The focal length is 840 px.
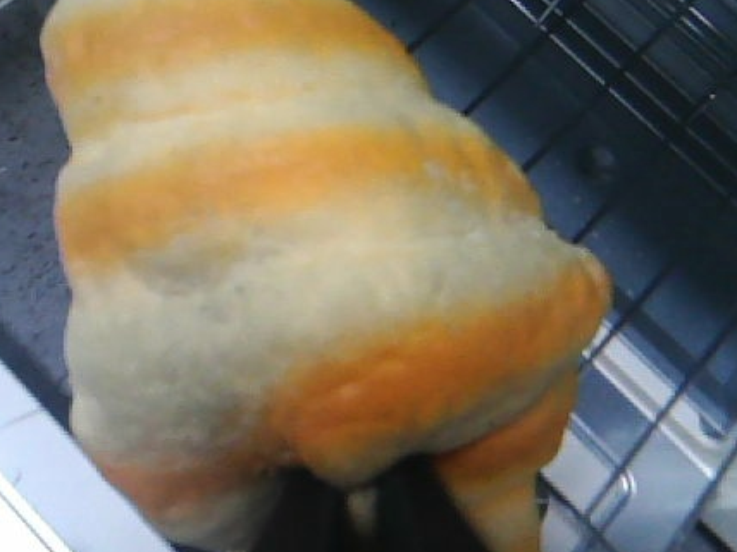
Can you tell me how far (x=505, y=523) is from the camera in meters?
0.114

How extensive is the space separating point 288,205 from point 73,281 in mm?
32

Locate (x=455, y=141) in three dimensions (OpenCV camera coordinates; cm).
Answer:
(1.3, -2.0, 12.5)

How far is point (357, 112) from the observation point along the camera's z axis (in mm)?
118

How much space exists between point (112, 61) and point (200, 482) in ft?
0.190

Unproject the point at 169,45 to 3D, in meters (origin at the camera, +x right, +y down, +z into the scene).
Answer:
(-0.027, -0.032, 0.116)

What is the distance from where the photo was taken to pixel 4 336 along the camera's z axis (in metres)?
0.251

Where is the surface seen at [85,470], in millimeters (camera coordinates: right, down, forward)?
(-75, 52, 225)

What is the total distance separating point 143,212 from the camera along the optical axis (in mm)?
108

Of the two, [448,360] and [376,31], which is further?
[376,31]

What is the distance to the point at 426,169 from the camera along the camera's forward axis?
0.119 metres

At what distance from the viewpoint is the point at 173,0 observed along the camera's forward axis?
11.8 centimetres

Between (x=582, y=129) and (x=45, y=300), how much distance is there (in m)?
0.194

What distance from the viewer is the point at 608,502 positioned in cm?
25.4

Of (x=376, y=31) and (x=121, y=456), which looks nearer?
(x=121, y=456)

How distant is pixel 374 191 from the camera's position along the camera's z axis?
0.371 feet

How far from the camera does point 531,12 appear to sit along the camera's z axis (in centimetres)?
32.2

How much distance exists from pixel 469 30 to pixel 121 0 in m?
0.214

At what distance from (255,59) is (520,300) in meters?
0.051
